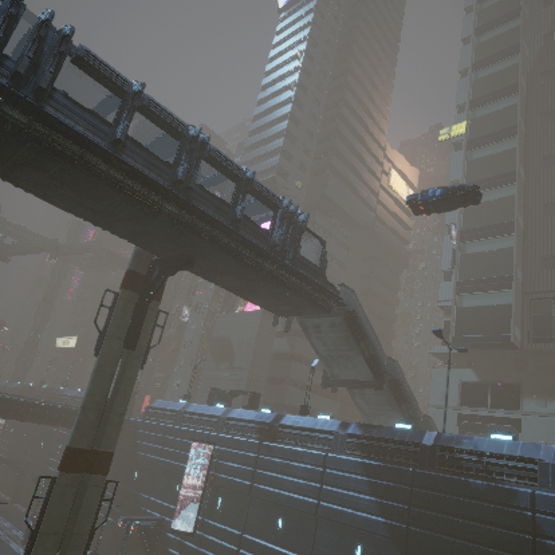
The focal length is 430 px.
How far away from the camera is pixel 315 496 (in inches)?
994

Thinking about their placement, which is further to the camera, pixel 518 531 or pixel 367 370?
pixel 367 370

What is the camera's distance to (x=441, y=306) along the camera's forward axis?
4620 centimetres

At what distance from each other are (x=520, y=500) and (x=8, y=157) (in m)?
25.4

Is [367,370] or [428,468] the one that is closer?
[428,468]

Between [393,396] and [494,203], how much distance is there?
25594 mm

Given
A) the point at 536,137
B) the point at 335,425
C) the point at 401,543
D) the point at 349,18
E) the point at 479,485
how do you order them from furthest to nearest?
the point at 349,18
the point at 536,137
the point at 335,425
the point at 401,543
the point at 479,485

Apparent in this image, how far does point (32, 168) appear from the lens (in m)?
17.7

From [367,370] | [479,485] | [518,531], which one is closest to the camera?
[518,531]

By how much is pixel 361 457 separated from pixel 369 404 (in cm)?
888

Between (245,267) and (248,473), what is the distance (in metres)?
16.1

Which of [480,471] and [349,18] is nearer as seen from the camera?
[480,471]

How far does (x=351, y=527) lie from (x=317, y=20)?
71433mm

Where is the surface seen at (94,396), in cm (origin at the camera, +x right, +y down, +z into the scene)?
(-869, 580, 2125)

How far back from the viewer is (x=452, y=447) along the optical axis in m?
21.3

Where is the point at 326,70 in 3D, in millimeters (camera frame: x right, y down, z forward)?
(8127, -32495, 70107)

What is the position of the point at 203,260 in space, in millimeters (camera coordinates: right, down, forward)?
(-3740, -773, 22864)

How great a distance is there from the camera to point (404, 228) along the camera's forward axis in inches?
3077

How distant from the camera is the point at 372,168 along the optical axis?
6897 cm

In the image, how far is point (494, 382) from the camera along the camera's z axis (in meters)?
38.7

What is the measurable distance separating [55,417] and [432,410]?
1395 inches

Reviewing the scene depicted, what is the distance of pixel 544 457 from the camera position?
1839 cm

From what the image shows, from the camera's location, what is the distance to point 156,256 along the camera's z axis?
25.1 meters
